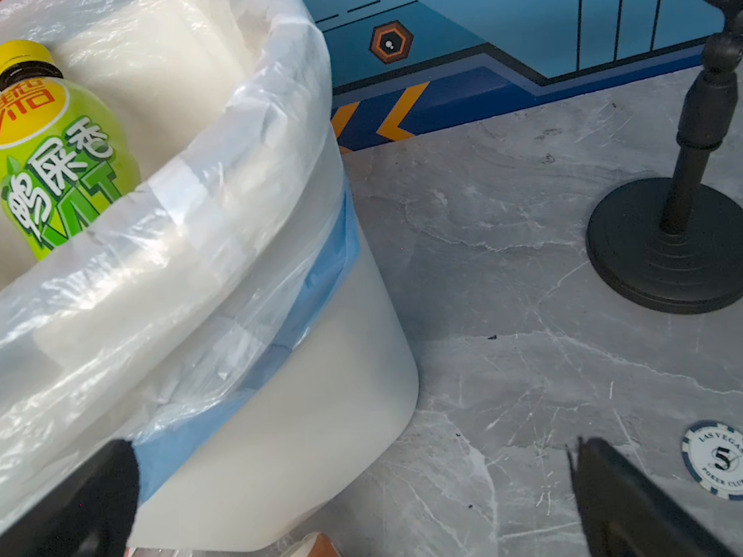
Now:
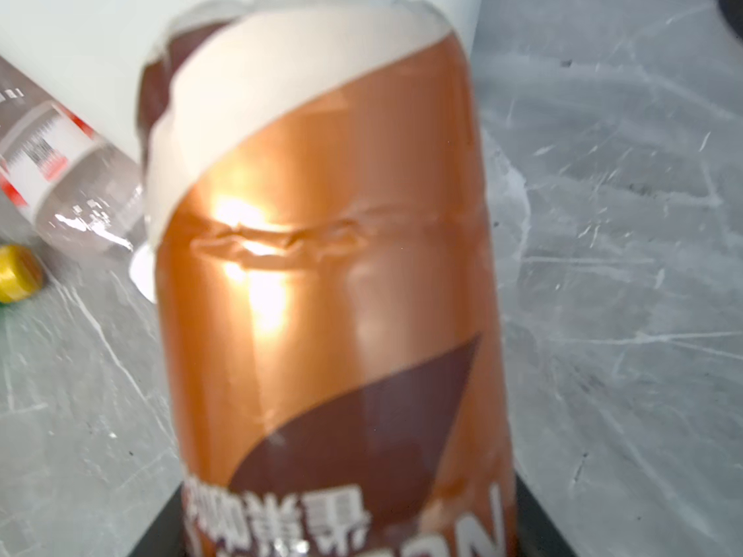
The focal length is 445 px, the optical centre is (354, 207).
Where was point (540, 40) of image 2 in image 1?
[470, 319]
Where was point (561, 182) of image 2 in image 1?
[512, 453]
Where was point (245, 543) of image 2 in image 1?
moved
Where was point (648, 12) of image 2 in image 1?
[543, 278]
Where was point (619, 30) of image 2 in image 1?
[525, 298]
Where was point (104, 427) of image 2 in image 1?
out of view
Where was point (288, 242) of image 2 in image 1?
out of view
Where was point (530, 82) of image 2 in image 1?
[469, 360]
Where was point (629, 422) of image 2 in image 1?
out of view
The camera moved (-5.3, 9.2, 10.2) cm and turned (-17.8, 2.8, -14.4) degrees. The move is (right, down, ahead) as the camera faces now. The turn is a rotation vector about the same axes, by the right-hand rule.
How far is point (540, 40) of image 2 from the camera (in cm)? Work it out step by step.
Same point in image 1: (470, 319)
Lens distortion: small, but non-square pixels can throw off triangulation
Depth: about 29.2 cm
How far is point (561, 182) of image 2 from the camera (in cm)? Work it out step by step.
Same point in image 1: (512, 453)
Lens distortion: small, but non-square pixels can throw off triangulation
Depth: about 25.1 cm
